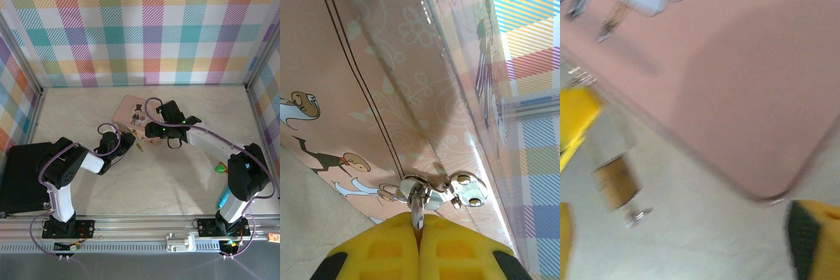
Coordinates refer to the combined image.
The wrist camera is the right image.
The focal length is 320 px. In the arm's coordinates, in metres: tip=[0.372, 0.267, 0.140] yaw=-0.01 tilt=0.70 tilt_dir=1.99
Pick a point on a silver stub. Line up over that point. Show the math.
Silver stub: at (637, 214)
Spot straight below the gripper: (743, 181)
Gap right in the image ~ -0.077 m
Gap up in the image ~ -0.026 m
Image right, in the arm's axes = (cos(yaw), sin(yaw)) = (cos(-0.01), sin(-0.01)) = (1.000, -0.010)
Image up, in the arm's axes = (-sin(yaw), cos(yaw)) = (0.010, 1.000)
Move = gap right * image right + gap up * image up = -0.077 * (1.000, -0.010) + (-0.026) * (0.010, 1.000) = (-0.077, -0.025) m
Goal = tip + move = (0.372, 0.267) + (-0.077, -0.025) = (0.295, 0.242) m
Distance to move = sqrt((-0.077)**2 + (-0.025)**2) = 0.081 m
Lined up before moving (within 0.02 m)? 0.081 >= 0.02, so no
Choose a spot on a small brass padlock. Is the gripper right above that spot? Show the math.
Small brass padlock: at (616, 181)
Spot straight below the gripper: (743, 181)
Gap right in the image ~ -0.068 m
Gap up in the image ~ 0.002 m
Image right, in the arm's axes = (cos(yaw), sin(yaw)) = (cos(-0.01), sin(-0.01)) = (1.000, -0.010)
Image up, in the arm's axes = (-sin(yaw), cos(yaw)) = (0.010, 1.000)
Move = gap right * image right + gap up * image up = -0.068 * (1.000, -0.010) + 0.002 * (0.010, 1.000) = (-0.068, 0.003) m
Goal = tip + move = (0.372, 0.267) + (-0.068, 0.003) = (0.304, 0.270) m
Distance to move = sqrt((-0.068)**2 + 0.003**2) = 0.068 m
Lined up (within 0.02 m)? 0.068 >= 0.02, so no
